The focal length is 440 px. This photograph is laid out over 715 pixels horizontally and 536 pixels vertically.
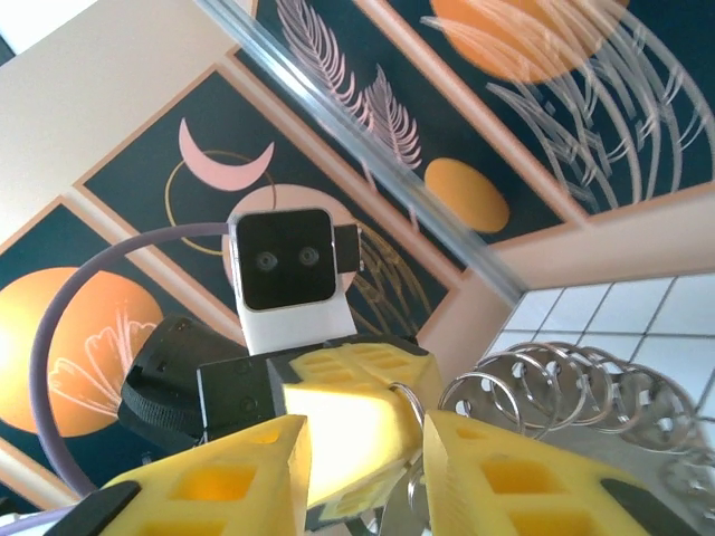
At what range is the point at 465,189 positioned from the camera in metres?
0.79

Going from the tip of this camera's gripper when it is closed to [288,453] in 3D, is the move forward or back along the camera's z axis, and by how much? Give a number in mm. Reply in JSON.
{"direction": "back", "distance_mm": 21}

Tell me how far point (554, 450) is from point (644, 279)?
0.68 metres

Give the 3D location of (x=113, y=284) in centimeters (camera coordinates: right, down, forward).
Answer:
(-39.1, 1.9, 70.3)

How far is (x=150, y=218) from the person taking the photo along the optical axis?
73.1 cm

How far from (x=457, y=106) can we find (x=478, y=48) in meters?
0.10

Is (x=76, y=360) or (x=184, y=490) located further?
(x=76, y=360)

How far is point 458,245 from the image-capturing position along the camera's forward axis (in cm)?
88.9

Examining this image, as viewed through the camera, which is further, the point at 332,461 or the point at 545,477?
the point at 332,461

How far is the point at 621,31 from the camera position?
42.7 cm

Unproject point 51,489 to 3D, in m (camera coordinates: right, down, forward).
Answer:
(-0.451, 0.320, 0.645)

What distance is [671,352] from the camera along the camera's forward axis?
50.7 cm

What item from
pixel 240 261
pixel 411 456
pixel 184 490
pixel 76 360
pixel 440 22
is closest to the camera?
pixel 184 490

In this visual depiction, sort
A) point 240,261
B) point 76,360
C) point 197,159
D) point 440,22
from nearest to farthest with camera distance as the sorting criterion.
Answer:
point 240,261 → point 440,22 → point 76,360 → point 197,159

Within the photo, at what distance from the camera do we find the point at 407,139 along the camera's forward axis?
782 mm

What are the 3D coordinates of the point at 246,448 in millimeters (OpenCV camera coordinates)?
(-19, 30, 74)

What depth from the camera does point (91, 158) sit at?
0.71 metres

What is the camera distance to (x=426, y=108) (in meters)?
0.69

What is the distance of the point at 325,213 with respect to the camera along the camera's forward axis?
7.57 inches

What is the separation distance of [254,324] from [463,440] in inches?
5.06

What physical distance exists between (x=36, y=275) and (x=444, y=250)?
70.6 cm

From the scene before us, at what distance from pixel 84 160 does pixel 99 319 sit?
10.22 inches

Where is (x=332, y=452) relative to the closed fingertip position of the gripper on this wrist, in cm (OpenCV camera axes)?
(-0.9, 1.4, 2.4)

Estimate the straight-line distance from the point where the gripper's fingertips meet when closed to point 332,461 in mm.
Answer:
30

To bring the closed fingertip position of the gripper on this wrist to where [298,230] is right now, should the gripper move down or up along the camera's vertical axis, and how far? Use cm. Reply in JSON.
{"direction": "up", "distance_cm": 5.2}

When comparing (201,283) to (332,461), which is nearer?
(332,461)

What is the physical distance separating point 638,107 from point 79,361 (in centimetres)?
82.3
